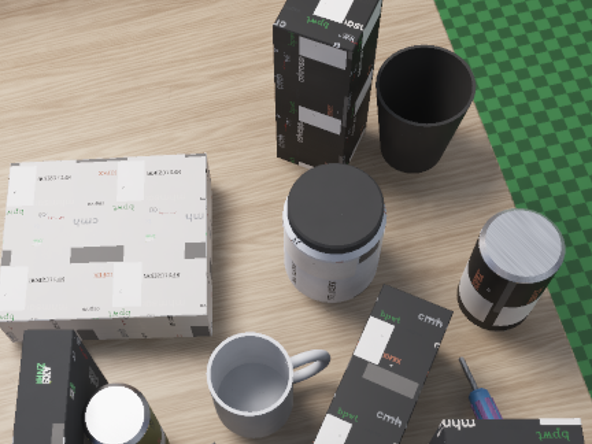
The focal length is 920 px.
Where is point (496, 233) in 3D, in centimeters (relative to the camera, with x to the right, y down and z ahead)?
(15.9, 1.0, 75.9)

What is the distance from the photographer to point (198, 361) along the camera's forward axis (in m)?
0.837

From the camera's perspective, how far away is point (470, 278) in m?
0.801

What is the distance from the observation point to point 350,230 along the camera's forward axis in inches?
29.97

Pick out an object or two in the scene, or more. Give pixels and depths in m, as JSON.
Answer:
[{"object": "cup", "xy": [421, 99], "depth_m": 0.916}, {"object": "can", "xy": [126, 432], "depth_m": 0.674}]

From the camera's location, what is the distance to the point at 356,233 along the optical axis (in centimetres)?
76.0

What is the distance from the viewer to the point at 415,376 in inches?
28.92

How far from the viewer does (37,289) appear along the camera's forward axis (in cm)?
80.5

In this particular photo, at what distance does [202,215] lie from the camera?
838mm

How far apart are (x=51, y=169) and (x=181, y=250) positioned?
15.6 centimetres

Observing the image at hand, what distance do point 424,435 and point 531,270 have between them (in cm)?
17.6

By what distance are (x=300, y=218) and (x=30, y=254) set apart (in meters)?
0.254

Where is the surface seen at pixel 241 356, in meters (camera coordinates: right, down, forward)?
(-0.048, 0.120, 0.812)

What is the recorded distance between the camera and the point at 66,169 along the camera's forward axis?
860mm
